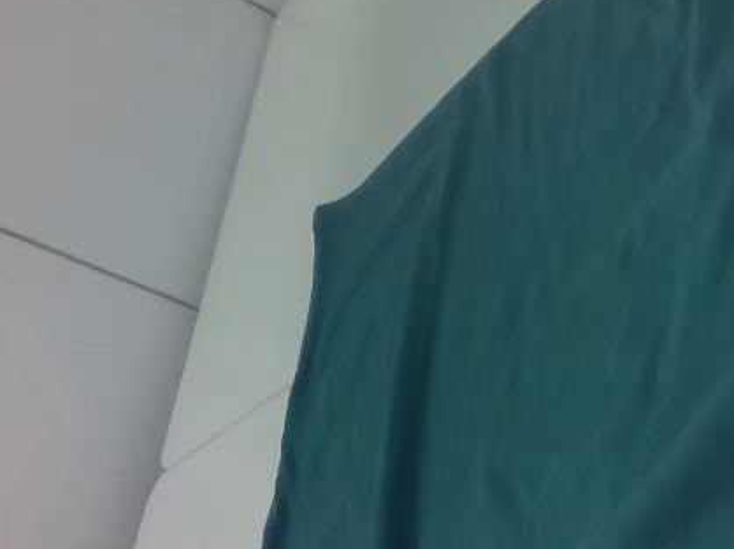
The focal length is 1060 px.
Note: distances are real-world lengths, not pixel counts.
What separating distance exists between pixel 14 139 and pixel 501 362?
2.406 feet

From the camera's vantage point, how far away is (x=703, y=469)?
1.154ft

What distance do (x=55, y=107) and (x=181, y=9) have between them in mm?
217

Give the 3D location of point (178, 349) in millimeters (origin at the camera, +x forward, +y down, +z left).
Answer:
(1118, 79, 196)

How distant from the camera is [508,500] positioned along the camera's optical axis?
45.8cm

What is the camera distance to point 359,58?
0.956 m

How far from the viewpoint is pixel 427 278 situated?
0.616 m

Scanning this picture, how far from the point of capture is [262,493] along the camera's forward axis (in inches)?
29.44

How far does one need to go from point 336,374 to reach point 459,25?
0.268 m

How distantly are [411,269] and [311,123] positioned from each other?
40.5 cm

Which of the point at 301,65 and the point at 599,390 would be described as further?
the point at 301,65

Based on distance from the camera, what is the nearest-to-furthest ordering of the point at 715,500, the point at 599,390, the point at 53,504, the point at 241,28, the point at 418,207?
1. the point at 715,500
2. the point at 599,390
3. the point at 418,207
4. the point at 53,504
5. the point at 241,28

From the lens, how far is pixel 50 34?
3.773 ft

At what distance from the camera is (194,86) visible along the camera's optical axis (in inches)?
48.46

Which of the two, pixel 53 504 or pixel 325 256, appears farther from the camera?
pixel 53 504

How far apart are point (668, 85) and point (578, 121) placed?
0.068 metres

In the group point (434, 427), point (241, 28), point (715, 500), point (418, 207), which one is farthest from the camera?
point (241, 28)

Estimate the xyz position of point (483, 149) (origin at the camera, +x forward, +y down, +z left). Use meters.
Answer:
(0.626, -0.074, -0.069)

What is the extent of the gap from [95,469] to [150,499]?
0.223 ft

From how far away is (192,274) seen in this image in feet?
3.776

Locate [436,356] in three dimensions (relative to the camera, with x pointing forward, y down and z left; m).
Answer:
(0.575, 0.045, -0.038)

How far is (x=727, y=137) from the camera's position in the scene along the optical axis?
16.71 inches

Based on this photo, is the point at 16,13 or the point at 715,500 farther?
the point at 16,13
